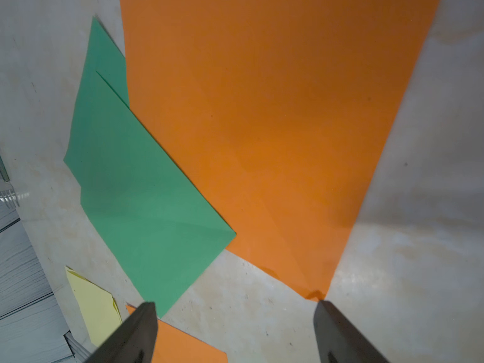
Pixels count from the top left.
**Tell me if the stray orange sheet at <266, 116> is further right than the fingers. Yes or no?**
Yes

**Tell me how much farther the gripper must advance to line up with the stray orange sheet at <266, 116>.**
6.6 cm.

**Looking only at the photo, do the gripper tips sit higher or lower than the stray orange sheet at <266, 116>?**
Lower.

